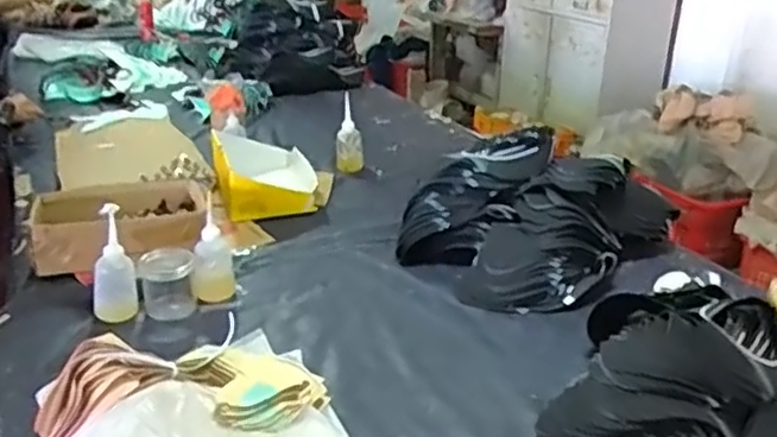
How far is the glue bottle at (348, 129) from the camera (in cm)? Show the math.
Edge pixels: (347, 91), (347, 173)
Physical size ≈ 20.1 cm
Apparent size = 173 − 91 = 82 px
Focal length ≈ 730 px
Distance from the camera = focal length × physical size ÷ apparent size = 730 × 20.1 ÷ 82 = 178.9 cm
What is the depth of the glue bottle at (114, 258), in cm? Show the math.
Edge pixels: (115, 204), (115, 323)
Physical size ≈ 18.8 cm
Apparent size = 323 − 204 = 119 px
Distance from the camera = focal length × physical size ÷ apparent size = 730 × 18.8 ÷ 119 = 115.3 cm
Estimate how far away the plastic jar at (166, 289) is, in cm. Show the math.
Edge pixels: (166, 247), (166, 321)
Physical size ≈ 12.3 cm
Apparent size = 321 − 247 = 74 px
Distance from the camera = focal length × physical size ÷ apparent size = 730 × 12.3 ÷ 74 = 121.3 cm
